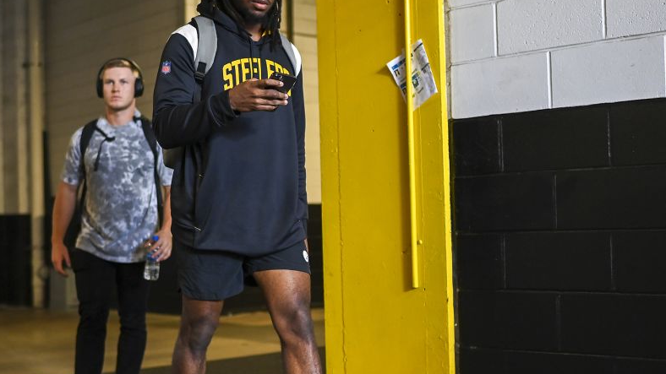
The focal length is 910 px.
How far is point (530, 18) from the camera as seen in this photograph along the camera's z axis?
2.96 meters

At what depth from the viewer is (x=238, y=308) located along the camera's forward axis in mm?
9070

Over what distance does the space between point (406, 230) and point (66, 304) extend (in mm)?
7813

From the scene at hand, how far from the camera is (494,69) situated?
3.05 meters

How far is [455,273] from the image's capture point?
312 cm

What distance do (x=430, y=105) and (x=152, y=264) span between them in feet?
4.77

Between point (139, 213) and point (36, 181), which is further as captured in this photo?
point (36, 181)

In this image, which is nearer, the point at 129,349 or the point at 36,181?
the point at 129,349

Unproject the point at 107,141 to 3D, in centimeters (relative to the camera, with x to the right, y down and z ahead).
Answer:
(-97, -20, 388)

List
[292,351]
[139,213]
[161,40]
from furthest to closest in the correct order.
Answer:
[161,40] > [139,213] > [292,351]

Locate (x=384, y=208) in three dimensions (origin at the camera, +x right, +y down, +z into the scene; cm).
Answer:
(18, 7, 322)

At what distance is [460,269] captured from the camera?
3.11 metres

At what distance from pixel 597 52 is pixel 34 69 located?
9.09 meters

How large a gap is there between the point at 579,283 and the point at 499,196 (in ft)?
1.27

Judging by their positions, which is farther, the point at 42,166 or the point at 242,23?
the point at 42,166

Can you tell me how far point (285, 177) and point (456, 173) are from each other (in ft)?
2.27

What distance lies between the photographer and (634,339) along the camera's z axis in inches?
107

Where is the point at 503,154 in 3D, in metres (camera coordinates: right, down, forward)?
(0.56, -0.10, 3.02)

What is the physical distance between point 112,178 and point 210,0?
133cm

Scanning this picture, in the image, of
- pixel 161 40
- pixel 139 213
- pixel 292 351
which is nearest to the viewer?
pixel 292 351

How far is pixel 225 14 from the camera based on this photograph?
278 cm

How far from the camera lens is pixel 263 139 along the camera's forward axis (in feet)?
8.87

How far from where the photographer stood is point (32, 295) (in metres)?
10.5
